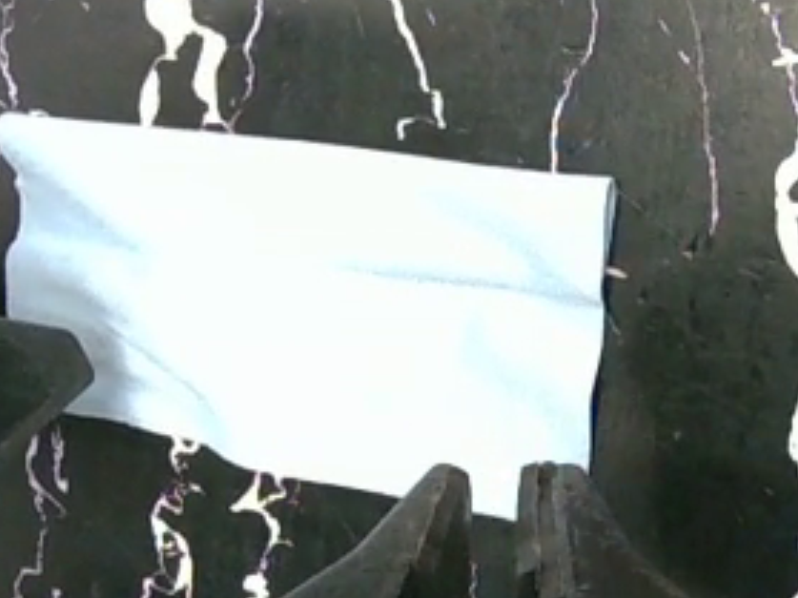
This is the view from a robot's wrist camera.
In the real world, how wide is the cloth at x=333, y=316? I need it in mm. I'd say 67 millimetres.
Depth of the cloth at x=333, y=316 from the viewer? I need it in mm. I'd estimate 223 millimetres.
